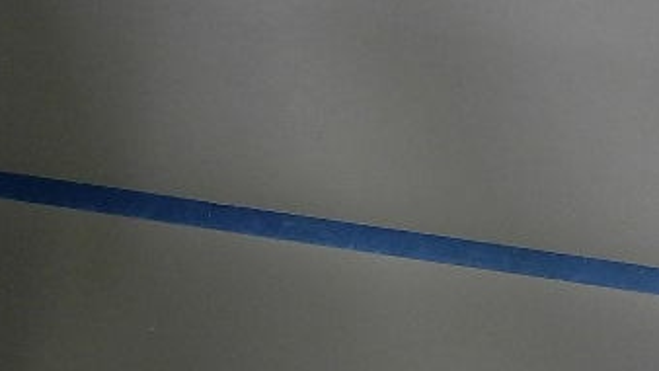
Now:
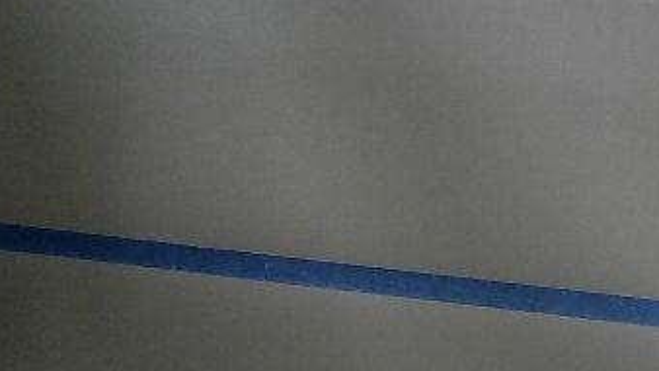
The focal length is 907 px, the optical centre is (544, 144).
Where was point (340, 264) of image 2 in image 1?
[359, 225]
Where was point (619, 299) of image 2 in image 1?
[641, 269]
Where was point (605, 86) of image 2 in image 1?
[634, 53]
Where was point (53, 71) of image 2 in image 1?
[72, 20]
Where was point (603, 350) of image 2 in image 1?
[624, 320]
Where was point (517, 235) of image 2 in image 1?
[540, 201]
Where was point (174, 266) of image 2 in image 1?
[191, 222]
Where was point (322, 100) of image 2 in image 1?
[346, 58]
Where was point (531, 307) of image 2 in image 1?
[552, 274]
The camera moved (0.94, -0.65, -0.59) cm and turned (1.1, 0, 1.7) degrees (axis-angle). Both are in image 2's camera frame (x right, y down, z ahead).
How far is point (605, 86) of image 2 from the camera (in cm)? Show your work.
In image 1: (634, 53)
Lens distortion: small
With the camera's turn undone = (634, 53) rotated by (-1.1, 0, -1.7) degrees = (631, 68)
Disparity in x = 631 − 605 = 26 px
Pixels from centre = 631 − 544 = 87 px
Depth = (focal length × move right − pixels from centre × move ahead) ÷ disparity = (907 × 0.94 − 87 × (-0.59)) ÷ 26 = (852.58 − (-51.33)) ÷ 26 = 903.91 ÷ 26 = 34.8 cm
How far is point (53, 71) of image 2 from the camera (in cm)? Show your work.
In image 1: (72, 20)
Lens distortion: small
With the camera's turn undone = (72, 20) rotated by (-1.1, 0, -1.7) degrees = (70, 52)
Disparity in y = 52 − 71 = -19 px
Pixels from centre = 52 − 144 = -92 px
Depth = (focal length × move down − pixels from centre × move ahead) ÷ disparity = (907 × (-0.65) − (-92) × (-0.59)) ÷ (-19) = (-589.55 − 54.28) ÷ (-19) = -643.83 ÷ (-19) = 33.9 cm
